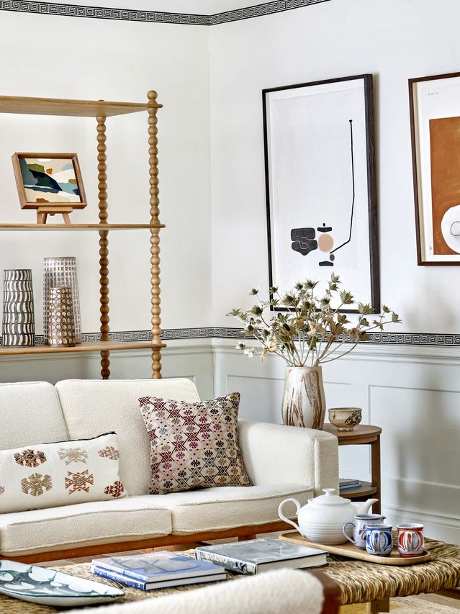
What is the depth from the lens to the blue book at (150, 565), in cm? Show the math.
Edge pixels: (90, 565), (226, 574)
Physical size across the line of sight: about 35.2 cm
Size in the image = sqrt((226 - 90)^2 + (574 - 565)^2) = 136 px
Focal length: about 1060 px
Depth = focal length * physical size / size in the image = 1060 * 35.2 / 136 = 274.4 cm
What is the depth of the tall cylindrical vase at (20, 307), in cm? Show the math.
Edge pixels: (18, 268), (18, 346)
Physical size across the line of sight: about 35.6 cm
Size in the image = 346 - 268 = 78 px
Depth = focal length * physical size / size in the image = 1060 * 35.6 / 78 = 483.8 cm
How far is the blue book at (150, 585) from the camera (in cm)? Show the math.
Edge pixels: (93, 574), (227, 574)
Physical size across the line of sight: about 34.1 cm
Size in the image = 227 - 93 = 134 px
Depth = focal length * physical size / size in the image = 1060 * 34.1 / 134 = 269.7 cm
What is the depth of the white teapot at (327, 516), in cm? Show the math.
Edge pixels: (277, 512), (377, 499)
Physical size across the line of sight: about 28.6 cm
Size in the image = sqrt((377 - 277)^2 + (512 - 499)^2) = 101 px
Depth = focal length * physical size / size in the image = 1060 * 28.6 / 101 = 300.2 cm
